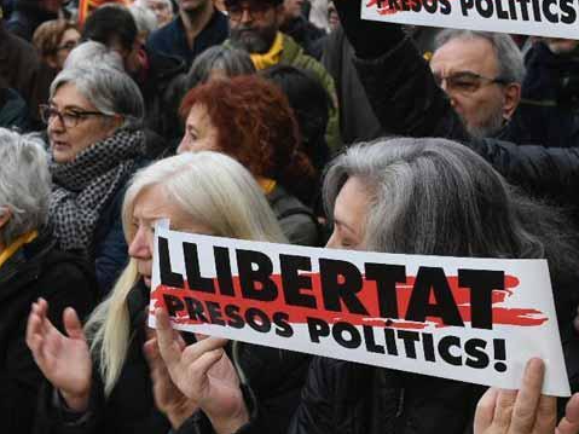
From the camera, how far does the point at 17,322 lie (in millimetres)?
3318

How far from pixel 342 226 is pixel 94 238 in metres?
1.75

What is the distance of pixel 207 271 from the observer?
2500 millimetres

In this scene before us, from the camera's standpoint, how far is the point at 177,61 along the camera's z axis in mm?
6869

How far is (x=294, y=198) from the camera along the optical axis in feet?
12.5

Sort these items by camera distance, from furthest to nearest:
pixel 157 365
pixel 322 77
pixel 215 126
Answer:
pixel 322 77 → pixel 215 126 → pixel 157 365

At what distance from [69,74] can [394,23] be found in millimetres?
1505

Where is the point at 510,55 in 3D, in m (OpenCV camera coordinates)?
(0.68, -0.50, 3.97)

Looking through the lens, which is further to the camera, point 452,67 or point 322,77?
point 322,77

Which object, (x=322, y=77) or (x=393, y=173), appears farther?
(x=322, y=77)

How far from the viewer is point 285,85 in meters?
4.85

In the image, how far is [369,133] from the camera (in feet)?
19.4

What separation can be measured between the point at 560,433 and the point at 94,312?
1.47 metres

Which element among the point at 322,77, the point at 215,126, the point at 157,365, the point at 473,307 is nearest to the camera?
the point at 473,307

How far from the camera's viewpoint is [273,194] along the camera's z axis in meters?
3.78

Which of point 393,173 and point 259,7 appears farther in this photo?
point 259,7

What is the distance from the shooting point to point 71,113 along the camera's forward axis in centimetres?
426

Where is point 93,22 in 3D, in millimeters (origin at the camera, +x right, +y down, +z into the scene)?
(-1006, -1001, 6445)

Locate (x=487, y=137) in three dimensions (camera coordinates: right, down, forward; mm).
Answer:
(580, -235, 3787)

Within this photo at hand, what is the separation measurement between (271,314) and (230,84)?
63.1 inches

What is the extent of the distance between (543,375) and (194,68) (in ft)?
11.3

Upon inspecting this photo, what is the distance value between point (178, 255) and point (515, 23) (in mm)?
855

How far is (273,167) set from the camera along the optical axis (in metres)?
3.89
